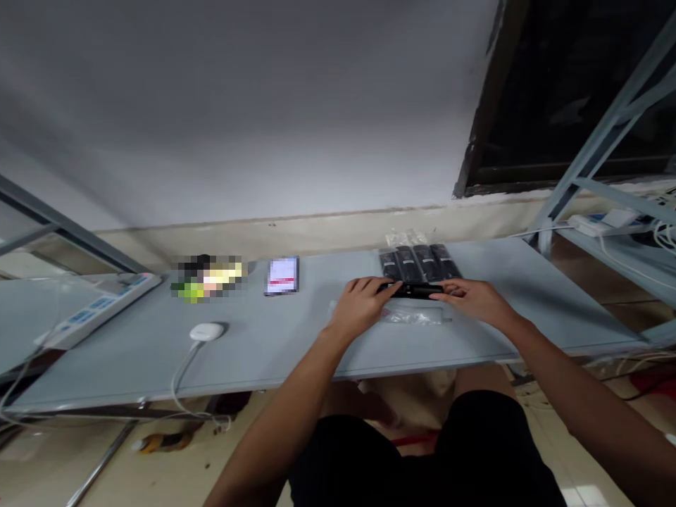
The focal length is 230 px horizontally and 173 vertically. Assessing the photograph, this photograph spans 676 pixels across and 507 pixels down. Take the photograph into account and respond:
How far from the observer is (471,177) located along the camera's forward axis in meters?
0.560

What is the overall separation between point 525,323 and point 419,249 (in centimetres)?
34.0

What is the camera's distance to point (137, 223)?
2.363ft

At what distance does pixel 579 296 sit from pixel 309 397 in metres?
0.569

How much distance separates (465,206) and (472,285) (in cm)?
36.0

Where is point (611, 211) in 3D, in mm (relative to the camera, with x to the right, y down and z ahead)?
(686, -142, 458)

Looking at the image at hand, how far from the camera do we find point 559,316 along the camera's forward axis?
0.388 metres

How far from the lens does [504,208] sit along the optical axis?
0.578m

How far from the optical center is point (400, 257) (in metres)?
0.588

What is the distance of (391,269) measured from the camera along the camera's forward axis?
21.83 inches

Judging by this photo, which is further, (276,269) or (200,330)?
(276,269)

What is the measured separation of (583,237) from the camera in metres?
0.482

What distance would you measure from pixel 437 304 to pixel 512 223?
0.434 m

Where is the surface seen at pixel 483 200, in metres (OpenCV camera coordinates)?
(0.411, -0.198, 0.573)

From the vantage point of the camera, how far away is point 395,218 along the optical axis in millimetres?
632

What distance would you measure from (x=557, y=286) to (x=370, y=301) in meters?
0.434

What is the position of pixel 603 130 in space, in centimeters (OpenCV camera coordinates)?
(48.8, -30.4, 33.6)

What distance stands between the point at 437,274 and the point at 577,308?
0.285 m

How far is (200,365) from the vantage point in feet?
1.522
